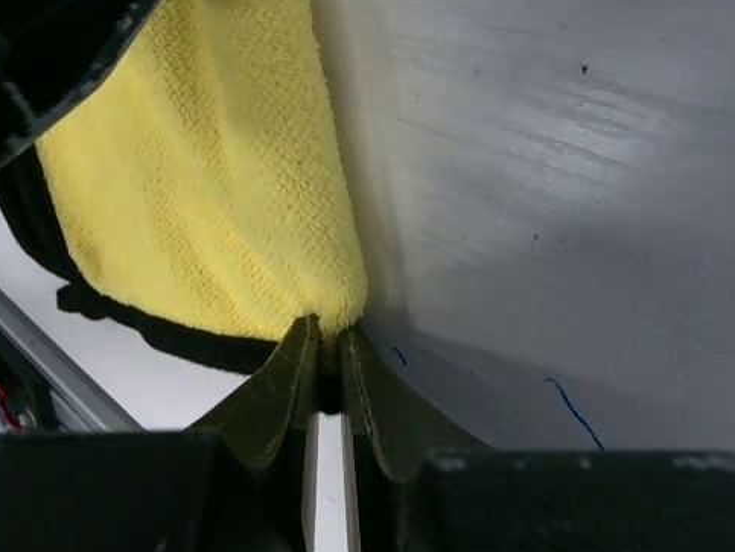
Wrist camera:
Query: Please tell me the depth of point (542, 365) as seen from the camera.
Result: Approximately 11.5cm
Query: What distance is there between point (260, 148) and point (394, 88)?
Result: Approximately 3.0cm
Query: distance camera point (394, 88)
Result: Approximately 11.4cm
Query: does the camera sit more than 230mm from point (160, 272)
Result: No
